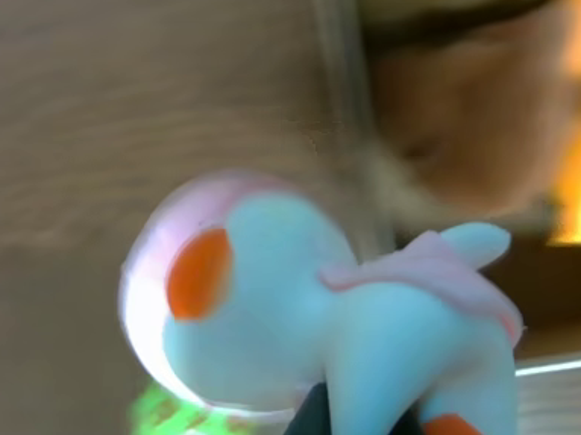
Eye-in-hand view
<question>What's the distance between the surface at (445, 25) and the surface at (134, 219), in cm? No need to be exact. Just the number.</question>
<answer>23</answer>
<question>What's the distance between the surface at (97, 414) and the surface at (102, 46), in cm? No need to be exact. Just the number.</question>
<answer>24</answer>
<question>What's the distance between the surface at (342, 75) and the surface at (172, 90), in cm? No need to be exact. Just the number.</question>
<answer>11</answer>
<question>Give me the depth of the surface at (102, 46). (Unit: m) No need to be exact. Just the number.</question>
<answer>0.34</answer>
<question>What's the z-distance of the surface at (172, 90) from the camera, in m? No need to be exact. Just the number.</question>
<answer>0.33</answer>
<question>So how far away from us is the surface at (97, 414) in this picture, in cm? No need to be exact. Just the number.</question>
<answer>32</answer>
